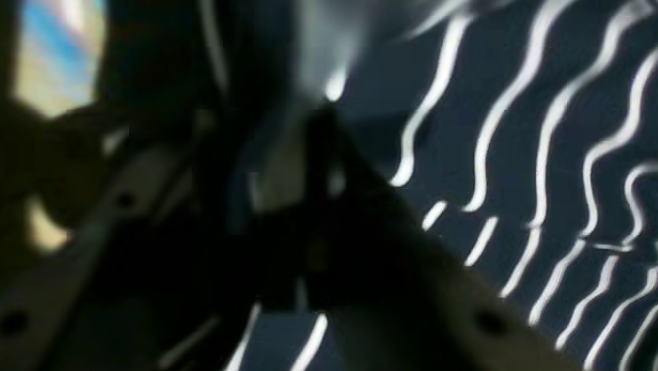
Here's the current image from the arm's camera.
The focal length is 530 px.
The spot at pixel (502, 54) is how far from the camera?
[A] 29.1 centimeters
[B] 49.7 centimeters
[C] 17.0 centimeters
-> C
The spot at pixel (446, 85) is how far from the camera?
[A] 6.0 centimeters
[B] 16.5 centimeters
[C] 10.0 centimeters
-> B
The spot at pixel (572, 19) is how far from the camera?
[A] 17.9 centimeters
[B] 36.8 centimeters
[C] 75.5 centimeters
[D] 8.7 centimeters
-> A
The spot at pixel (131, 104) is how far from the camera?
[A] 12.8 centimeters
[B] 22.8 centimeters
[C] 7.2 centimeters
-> A
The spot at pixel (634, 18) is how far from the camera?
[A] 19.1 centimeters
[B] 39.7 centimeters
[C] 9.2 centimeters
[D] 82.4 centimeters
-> A
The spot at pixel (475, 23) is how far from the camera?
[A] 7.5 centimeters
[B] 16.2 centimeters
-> B
